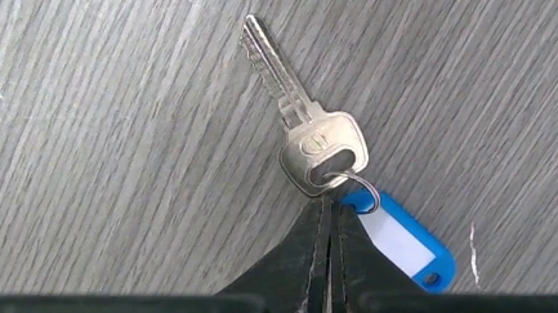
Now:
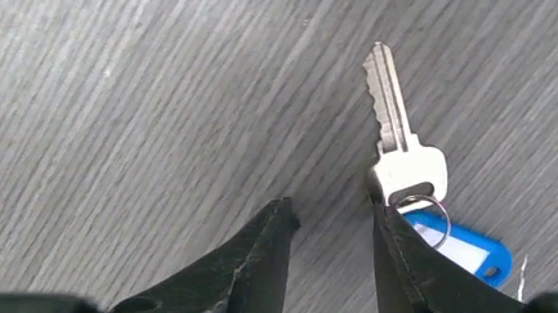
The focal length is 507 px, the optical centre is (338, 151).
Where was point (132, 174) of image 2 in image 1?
[38, 177]
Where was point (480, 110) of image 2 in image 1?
[391, 71]
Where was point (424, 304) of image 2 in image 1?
on the gripper
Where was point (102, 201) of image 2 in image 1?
[12, 209]
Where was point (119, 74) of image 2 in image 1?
[7, 73]
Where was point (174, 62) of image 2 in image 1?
[62, 55]
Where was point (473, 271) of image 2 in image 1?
[416, 245]
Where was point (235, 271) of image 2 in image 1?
on the gripper
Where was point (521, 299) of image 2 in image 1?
[476, 272]
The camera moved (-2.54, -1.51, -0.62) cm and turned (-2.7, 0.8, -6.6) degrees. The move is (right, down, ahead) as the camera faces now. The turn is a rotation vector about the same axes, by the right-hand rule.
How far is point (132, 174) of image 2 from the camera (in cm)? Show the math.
Match in image 1: (38, 177)
Lens distortion: small
With the camera's turn undone = (38, 177) rotated by (2.7, -0.8, 6.6) degrees = (29, 118)
Parallax in x = 29 − 132 = -103 px
Pixels from centre = 29 − 338 = -309 px
Depth = (focal length × move right − pixels from centre × move ahead) / parallax = (507 × (-2.54) − (-309) × (-0.62)) / (-103) = (-1287.78 − 191.58) / (-103) = -1479.36 / (-103) = 14.4 cm
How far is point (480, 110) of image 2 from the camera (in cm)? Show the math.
Match in image 1: (391, 71)
Lens distortion: small
With the camera's turn undone = (391, 71) rotated by (2.7, -0.8, 6.6) degrees = (395, 53)
Parallax in x = 395 − 480 = -85 px
Pixels from centre = 395 − 338 = 57 px
Depth = (focal length × move right − pixels from centre × move ahead) / parallax = (507 × (-2.54) − 57 × (-0.62)) / (-85) = (-1287.78 − (-35.34)) / (-85) = -1252.44 / (-85) = 14.7 cm
